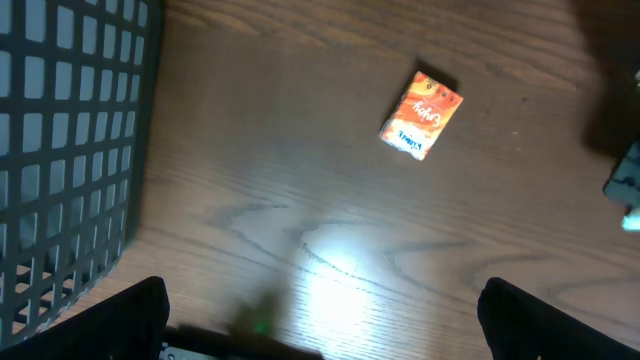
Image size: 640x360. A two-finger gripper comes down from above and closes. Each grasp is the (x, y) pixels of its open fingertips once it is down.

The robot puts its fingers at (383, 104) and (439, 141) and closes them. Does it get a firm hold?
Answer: Yes

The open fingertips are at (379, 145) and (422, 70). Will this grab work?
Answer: Yes

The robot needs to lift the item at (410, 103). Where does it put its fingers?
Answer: [[386, 100], [443, 135]]

